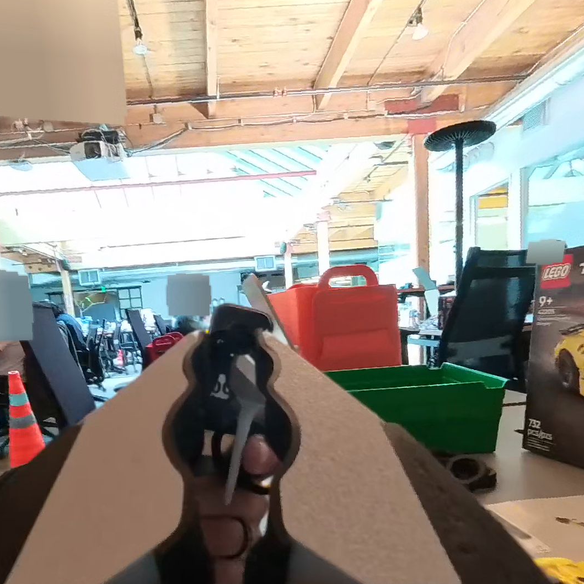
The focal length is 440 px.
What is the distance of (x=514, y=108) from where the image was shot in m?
5.055

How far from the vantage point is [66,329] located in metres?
4.062

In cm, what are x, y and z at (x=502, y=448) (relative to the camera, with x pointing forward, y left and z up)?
(64.1, -29.4, -22.9)

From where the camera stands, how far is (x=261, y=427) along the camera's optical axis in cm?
19.8

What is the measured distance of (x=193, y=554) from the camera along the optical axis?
66 mm

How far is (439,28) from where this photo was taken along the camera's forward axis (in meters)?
5.115

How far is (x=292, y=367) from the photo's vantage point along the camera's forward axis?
11.3 centimetres

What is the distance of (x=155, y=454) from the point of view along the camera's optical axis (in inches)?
3.12

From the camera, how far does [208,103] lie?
537.8 centimetres

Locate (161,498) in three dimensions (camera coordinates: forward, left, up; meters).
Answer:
(0.070, 0.023, -0.036)

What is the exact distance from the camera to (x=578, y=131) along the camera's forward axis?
5.508m

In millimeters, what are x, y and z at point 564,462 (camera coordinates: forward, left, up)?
(566, -334, -218)
